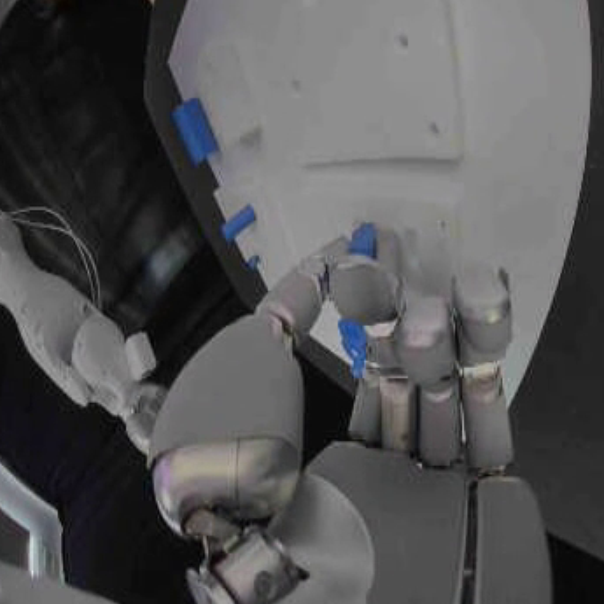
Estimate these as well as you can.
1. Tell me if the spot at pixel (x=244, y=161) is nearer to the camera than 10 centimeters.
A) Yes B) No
B
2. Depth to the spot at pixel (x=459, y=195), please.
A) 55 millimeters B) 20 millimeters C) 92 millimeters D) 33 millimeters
C
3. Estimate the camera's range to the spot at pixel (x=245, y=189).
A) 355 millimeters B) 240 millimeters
B
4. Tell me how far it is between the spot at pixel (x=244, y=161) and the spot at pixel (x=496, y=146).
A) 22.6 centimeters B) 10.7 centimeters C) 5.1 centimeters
A
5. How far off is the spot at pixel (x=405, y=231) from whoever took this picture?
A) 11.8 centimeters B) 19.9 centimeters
A
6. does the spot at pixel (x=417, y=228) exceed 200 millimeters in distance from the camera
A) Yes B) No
B
